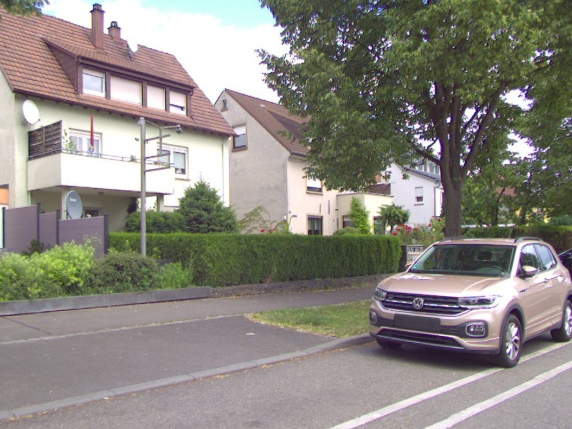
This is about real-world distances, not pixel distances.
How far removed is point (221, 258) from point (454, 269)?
6.24 meters

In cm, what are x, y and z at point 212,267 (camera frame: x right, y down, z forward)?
(-175, 120, 1253)

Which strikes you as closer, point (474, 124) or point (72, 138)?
point (474, 124)

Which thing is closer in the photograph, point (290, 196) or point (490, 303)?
point (490, 303)

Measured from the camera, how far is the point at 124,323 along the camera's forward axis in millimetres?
8165

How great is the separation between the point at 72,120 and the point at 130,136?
2.86 metres

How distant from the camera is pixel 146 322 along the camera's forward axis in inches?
327

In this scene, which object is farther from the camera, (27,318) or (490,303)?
(27,318)

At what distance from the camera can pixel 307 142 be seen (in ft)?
43.7

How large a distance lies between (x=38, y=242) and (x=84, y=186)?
114 inches

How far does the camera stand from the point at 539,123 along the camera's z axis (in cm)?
2646

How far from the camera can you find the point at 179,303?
35.5 feet

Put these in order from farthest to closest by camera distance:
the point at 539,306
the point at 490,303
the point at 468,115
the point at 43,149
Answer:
the point at 43,149, the point at 468,115, the point at 539,306, the point at 490,303

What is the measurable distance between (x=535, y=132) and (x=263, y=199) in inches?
586

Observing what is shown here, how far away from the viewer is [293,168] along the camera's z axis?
33.4 m

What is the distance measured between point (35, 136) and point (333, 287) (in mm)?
11789

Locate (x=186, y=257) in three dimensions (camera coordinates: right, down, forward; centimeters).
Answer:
(-237, 99, 1262)

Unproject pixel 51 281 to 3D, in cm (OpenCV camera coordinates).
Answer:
(-445, 121, 969)

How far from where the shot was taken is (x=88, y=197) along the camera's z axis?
2076 centimetres

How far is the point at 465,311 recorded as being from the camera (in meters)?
6.75

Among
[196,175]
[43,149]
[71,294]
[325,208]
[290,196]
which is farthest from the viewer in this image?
[325,208]

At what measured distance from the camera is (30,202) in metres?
18.7

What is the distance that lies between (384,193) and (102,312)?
30.7 m
